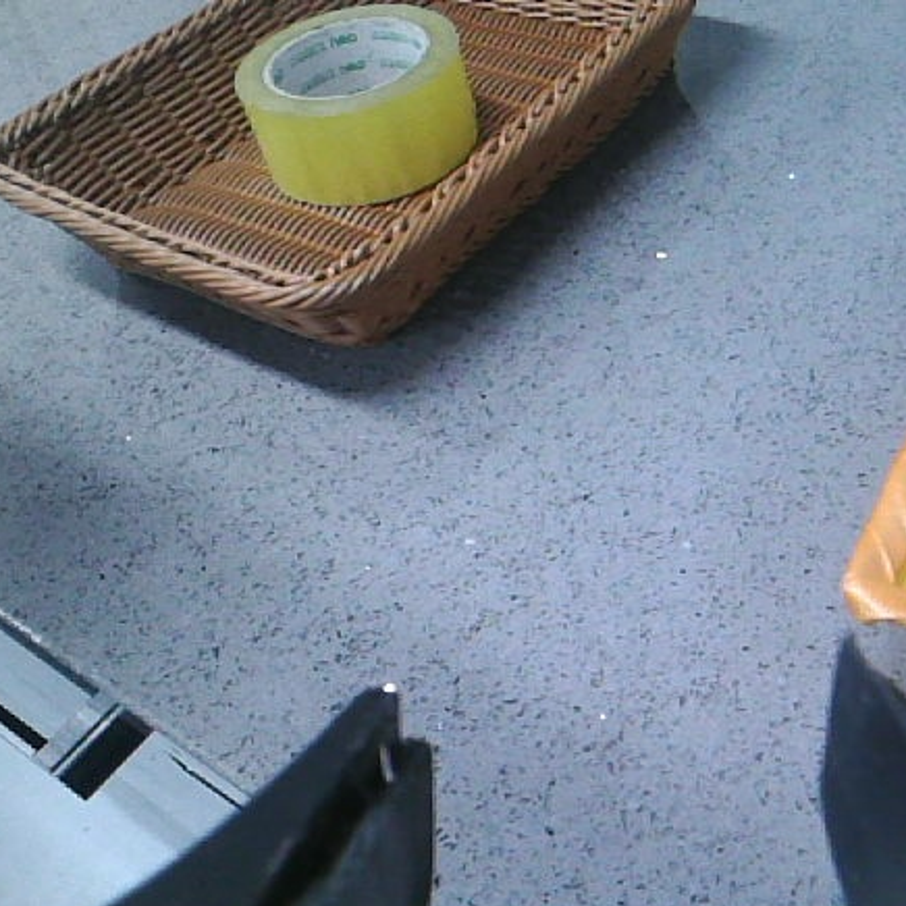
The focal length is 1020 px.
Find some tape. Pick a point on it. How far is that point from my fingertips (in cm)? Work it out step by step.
Where the fingertips would meet: at (626, 755), depth ≈ 11.7 cm
Tape: at (372, 94), depth ≈ 47.8 cm
Forward = object depth - fingertip depth = 47.8 - 11.7 = 36.1 cm
Right of the fingertips ≈ -10.8 cm
Down from the fingertips ≈ -20.8 cm
Total distance = √(forward² + right² + down²) = √(36.1² + (-10.8)² + (-20.8)²) = 43.0 cm
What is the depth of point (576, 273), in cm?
47.6
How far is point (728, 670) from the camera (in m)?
0.33
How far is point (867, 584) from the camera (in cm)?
25.9
